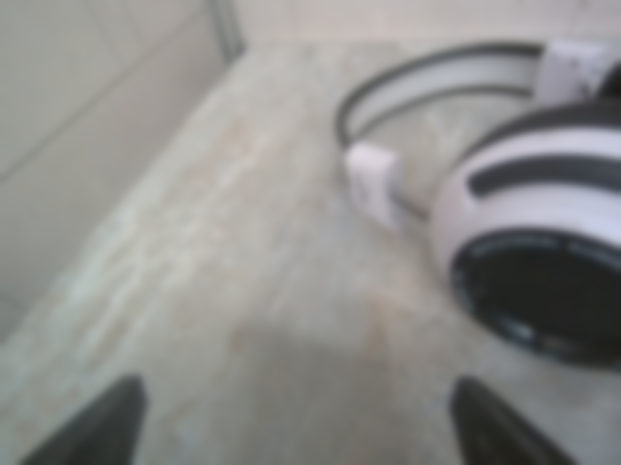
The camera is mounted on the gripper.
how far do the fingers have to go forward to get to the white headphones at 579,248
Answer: Around 1.9 centimetres.
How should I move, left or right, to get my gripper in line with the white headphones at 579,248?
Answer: Right.
